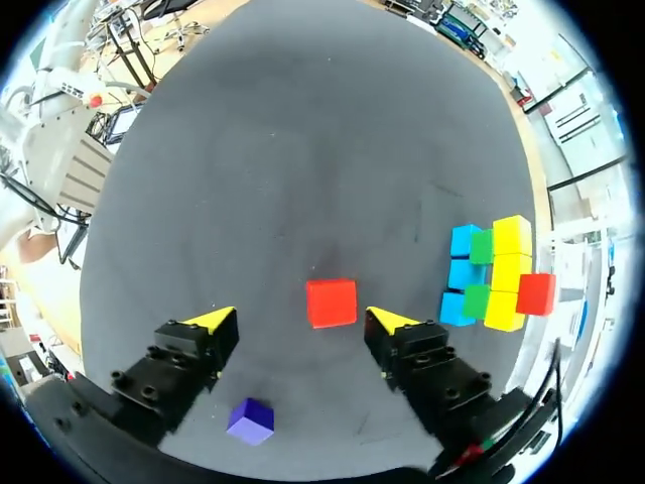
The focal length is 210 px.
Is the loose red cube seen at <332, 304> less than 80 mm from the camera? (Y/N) N
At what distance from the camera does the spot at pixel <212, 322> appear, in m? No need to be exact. about 0.08 m
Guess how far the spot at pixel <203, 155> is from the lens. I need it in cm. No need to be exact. about 16 cm
